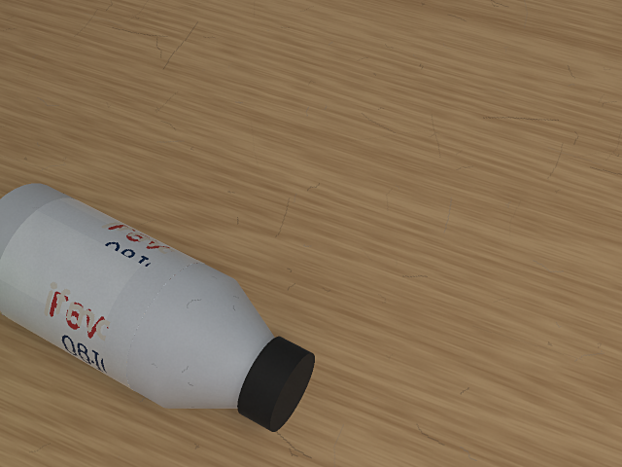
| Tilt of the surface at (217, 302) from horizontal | 35° |
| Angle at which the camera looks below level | 58° |
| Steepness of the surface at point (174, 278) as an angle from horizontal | 20° |
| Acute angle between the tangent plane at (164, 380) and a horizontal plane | 62° |
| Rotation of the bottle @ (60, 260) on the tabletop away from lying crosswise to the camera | 30° |
